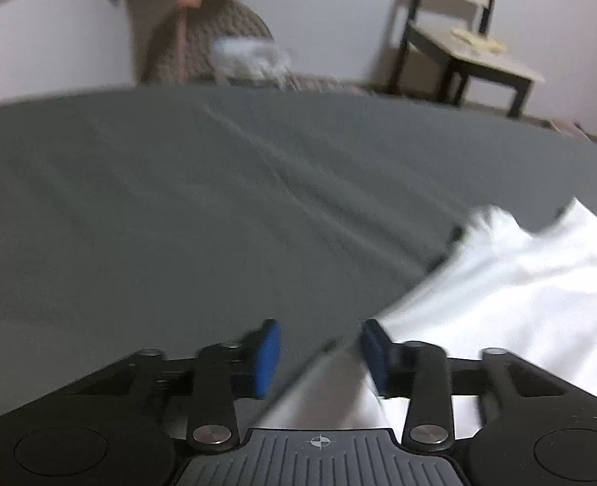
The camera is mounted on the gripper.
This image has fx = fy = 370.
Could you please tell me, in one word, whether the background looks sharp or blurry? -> Blurry
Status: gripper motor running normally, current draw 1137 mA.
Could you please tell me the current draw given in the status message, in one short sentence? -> The current draw is 1137 mA.
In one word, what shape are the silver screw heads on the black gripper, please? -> Round
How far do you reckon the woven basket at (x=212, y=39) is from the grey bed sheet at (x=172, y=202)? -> That's roughly 111.7 centimetres.
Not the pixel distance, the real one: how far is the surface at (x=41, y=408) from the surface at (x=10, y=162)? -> Roughly 29.8 centimetres in a straight line.
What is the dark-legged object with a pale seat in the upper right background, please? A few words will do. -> A wooden chair
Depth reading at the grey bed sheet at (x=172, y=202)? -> Its depth is about 24.7 centimetres.
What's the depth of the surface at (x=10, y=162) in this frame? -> The depth is 25.7 centimetres.
